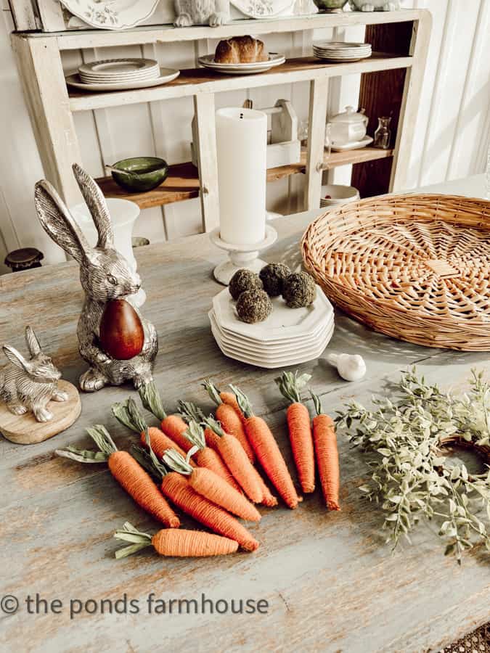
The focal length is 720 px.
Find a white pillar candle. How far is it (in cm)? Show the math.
Location: (241, 175)
Edge pixels: (238, 108), (242, 243)
Size in the image = √((242 − 238)² + (243 − 108)²) = 135 px
True size ≈ 19.5 cm
Distance from the camera = focal length × true size ÷ size in the image = 720 × 19.5 ÷ 135 = 104.0 cm
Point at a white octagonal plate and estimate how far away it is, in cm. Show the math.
Location: (276, 319)
Edge pixels: (217, 318), (330, 318)
Size in the image = 330 − 217 = 113 px
True size ≈ 15.2 cm
Distance from the camera = focal length × true size ÷ size in the image = 720 × 15.2 ÷ 113 = 96.8 cm
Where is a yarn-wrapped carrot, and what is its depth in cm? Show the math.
Location: (268, 450)
Edge pixels: (230, 384), (295, 507)
Size in the image = √((295 − 230)² + (507 − 384)²) = 139 px
True size ≈ 16.0 cm
Distance from the camera = focal length × true size ÷ size in the image = 720 × 16.0 ÷ 139 = 82.9 cm
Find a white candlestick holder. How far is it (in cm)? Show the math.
Location: (241, 255)
Edge pixels: (214, 268), (276, 237)
Size in the image = √((276 − 214)² + (268 − 237)²) = 69 px
True size ≈ 11.1 cm
Distance from the camera = focal length × true size ÷ size in the image = 720 × 11.1 ÷ 69 = 115.8 cm
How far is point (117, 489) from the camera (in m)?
0.82
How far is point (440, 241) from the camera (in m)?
1.23
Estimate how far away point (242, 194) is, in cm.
105.0
